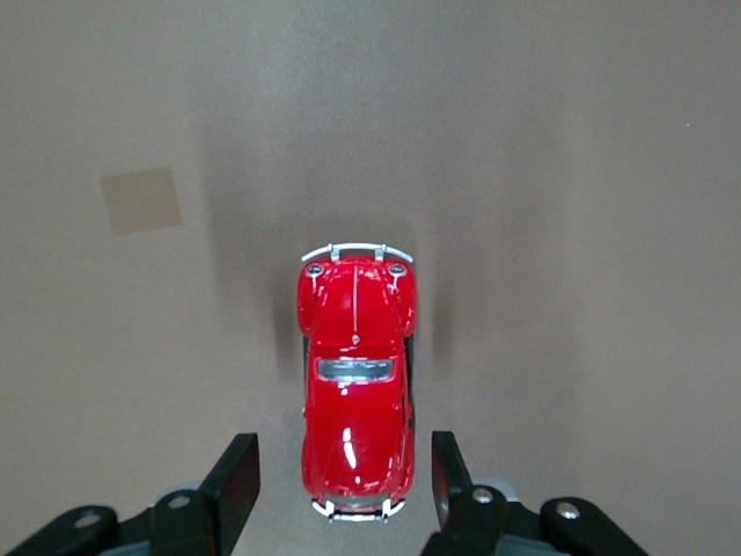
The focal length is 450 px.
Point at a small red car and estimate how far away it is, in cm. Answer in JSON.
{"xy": [356, 292], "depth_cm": 15.2}
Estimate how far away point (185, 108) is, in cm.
17.3
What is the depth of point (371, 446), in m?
0.151
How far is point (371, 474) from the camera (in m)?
0.152
